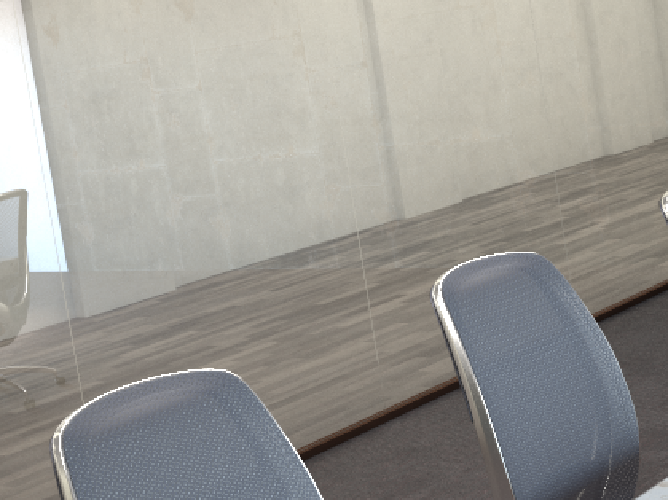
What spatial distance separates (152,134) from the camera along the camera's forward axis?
5.37 meters

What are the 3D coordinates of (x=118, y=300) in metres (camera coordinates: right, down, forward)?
(-0.79, 0.18, 5.25)

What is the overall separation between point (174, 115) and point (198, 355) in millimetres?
933

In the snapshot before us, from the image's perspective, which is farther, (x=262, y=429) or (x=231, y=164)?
(x=231, y=164)

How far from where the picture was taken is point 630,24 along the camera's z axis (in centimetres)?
788

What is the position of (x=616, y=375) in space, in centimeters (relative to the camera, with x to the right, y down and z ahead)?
(62, 28, 312)

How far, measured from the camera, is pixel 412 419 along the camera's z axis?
626 cm

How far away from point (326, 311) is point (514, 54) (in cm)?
186

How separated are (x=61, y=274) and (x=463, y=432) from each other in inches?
73.3

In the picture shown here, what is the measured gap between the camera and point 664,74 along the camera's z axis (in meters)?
8.13

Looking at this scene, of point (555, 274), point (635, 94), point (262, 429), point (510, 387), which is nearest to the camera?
point (262, 429)

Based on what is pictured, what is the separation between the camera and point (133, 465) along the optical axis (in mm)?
2253

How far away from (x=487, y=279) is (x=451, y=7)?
3.92 metres

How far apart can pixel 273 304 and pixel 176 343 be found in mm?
528

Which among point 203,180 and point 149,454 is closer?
point 149,454

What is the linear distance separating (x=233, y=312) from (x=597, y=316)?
2575 mm

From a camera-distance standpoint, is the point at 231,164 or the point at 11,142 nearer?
the point at 11,142

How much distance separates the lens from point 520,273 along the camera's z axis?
306cm

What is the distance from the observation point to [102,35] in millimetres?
5208

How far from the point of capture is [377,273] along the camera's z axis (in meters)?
6.28

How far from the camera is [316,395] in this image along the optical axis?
5.99 metres

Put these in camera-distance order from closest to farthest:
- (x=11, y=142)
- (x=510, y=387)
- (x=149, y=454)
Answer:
(x=149, y=454) < (x=510, y=387) < (x=11, y=142)

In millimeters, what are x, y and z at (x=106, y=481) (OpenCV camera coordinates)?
(-348, 353, 2213)
